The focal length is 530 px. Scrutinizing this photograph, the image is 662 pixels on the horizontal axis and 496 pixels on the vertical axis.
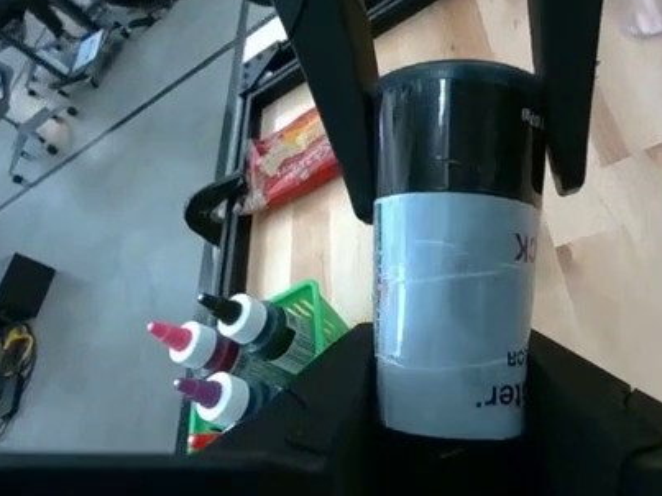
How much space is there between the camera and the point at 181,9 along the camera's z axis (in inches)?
150.54

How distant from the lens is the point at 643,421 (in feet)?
0.201

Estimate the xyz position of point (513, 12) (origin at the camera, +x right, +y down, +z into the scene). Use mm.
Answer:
(158, -205, 445)

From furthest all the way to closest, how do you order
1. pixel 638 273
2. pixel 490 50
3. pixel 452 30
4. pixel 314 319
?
pixel 452 30
pixel 490 50
pixel 314 319
pixel 638 273

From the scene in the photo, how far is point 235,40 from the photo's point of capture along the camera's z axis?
301.9 centimetres

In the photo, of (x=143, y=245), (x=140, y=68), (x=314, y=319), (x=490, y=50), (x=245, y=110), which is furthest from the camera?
(x=140, y=68)

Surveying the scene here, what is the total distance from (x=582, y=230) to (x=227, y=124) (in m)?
2.457

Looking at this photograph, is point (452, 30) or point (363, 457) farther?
point (452, 30)

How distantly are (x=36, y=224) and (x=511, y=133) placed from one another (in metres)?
3.896

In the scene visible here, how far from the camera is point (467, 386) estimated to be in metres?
0.079

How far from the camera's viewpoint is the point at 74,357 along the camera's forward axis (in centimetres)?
246.6

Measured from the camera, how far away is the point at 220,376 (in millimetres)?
306

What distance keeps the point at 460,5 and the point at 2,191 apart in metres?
4.505

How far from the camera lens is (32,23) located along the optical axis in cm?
434.4

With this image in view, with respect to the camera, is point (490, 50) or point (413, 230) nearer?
point (413, 230)

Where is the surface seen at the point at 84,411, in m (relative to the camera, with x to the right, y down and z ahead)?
(-0.958, 0.643, 2.211)

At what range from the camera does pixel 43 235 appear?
335.7 cm

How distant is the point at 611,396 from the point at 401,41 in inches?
20.27

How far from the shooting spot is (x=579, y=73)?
96 millimetres

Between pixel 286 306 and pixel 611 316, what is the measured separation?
0.676 feet

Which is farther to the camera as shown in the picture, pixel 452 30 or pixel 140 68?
pixel 140 68

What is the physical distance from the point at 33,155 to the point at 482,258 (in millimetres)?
4744

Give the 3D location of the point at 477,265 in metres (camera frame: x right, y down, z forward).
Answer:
(0.022, 0.003, 0.079)
